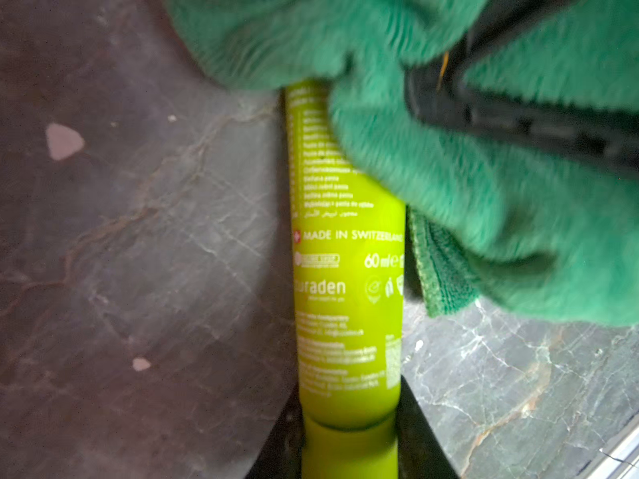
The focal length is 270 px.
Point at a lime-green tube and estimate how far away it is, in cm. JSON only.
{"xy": [348, 218], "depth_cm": 7.4}
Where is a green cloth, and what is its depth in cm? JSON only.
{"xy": [569, 242], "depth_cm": 7.1}
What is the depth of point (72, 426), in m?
0.081
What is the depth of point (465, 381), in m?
0.116
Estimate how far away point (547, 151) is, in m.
0.066
